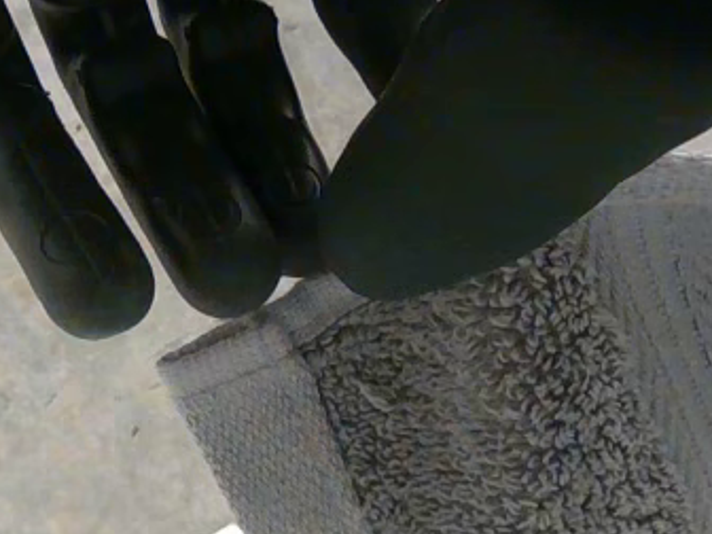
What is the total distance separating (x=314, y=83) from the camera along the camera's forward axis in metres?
0.676

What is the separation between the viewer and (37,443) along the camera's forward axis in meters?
0.592

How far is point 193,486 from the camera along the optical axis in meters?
0.627

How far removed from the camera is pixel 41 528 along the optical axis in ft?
1.934

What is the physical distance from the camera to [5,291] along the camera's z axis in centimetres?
59.1

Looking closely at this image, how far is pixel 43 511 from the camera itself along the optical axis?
0.591 metres

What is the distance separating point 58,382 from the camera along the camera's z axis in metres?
0.600

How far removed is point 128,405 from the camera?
61.5 cm

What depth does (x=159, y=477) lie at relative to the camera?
0.619 metres
